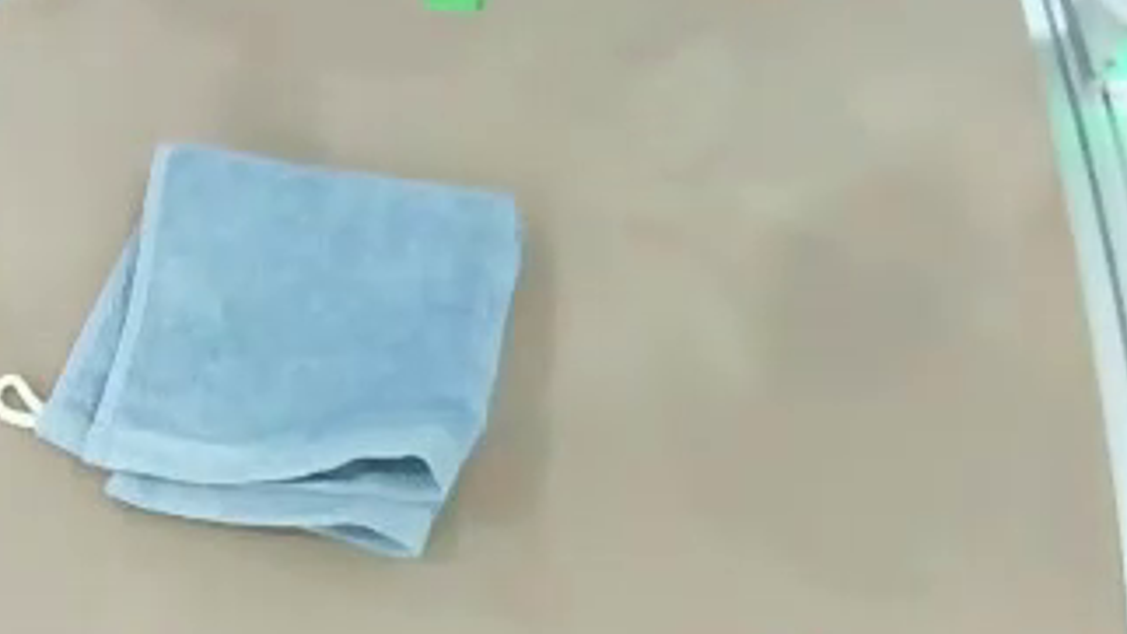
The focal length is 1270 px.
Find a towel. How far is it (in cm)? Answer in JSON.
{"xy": [288, 341], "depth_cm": 57.9}
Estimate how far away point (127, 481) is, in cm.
55.1
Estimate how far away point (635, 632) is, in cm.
52.2
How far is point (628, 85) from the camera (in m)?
0.650
